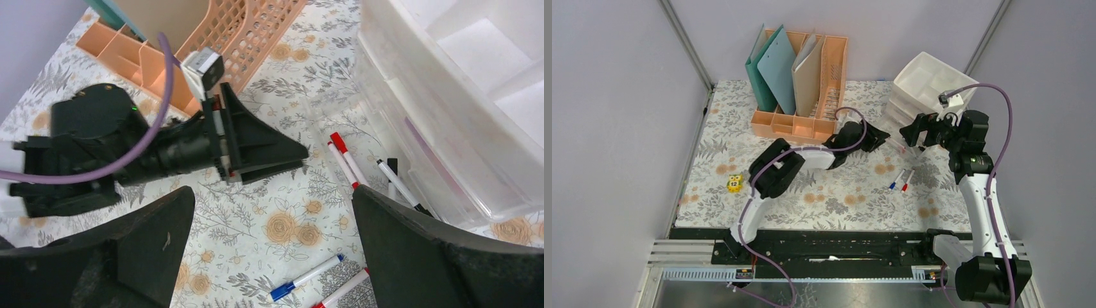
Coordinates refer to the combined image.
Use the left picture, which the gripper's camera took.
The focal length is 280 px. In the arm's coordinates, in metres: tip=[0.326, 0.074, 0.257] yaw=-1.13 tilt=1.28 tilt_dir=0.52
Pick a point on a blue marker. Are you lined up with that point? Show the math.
Blue marker: pixel (305, 279)
Where the gripper would land if lowered vertically: (323, 241)
Gap right in the image ≈ -0.026 m
Gap up in the image ≈ -0.048 m
Image right, in the arm's axes = (cos(yaw), sin(yaw)) = (cos(-1.13), sin(-1.13)) = (0.427, -0.904)
Image up, in the arm's axes = (-sin(yaw), cos(yaw)) = (0.904, 0.427)
Move = gap right * image right + gap up * image up = -0.026 * (0.427, -0.904) + (-0.048) * (0.904, 0.427) = (-0.054, 0.003) m
New position = tip + move = (0.326, 0.074) + (-0.054, 0.003) = (0.272, 0.077) m
Distance to move = sqrt((-0.054)^2 + 0.003^2) = 0.054 m
Lined up (within 0.02 m)? 0.054 >= 0.02, so no
